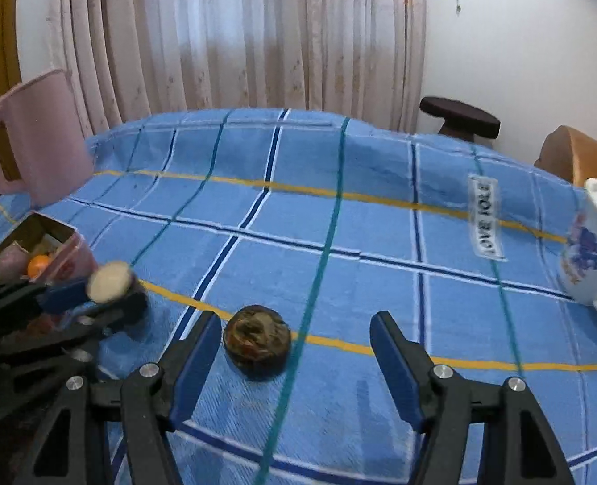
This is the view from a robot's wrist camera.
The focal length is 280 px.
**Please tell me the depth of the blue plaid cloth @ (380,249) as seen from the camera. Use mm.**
216

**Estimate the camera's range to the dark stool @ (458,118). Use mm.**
1437

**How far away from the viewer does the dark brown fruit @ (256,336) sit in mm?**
138

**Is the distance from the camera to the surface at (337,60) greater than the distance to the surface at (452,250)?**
Yes

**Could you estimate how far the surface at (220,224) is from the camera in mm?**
245

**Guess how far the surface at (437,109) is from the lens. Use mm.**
1511

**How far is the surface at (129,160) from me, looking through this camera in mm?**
351

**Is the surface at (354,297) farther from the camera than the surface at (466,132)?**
No

